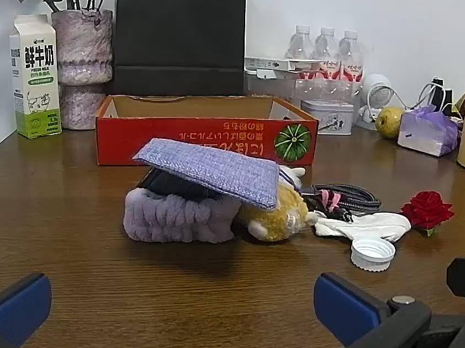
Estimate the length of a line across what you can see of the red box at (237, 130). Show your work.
Real span ~ 32.4 cm
Edge pixels: (96, 130), (317, 131)
Span in pixels = sqrt((317 - 96)**2 + (131 - 130)**2) = 221 px
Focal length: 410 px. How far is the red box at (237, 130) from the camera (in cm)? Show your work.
Distance from the camera = focal length * real span / span in pixels = 410 * 32.4 / 221 = 60.1 cm
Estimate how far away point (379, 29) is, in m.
0.894
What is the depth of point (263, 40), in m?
0.889
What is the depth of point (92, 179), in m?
0.541
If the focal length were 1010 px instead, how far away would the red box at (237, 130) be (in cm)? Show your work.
Distance from the camera = focal length * real span / span in pixels = 1010 * 32.4 / 221 = 148.1 cm
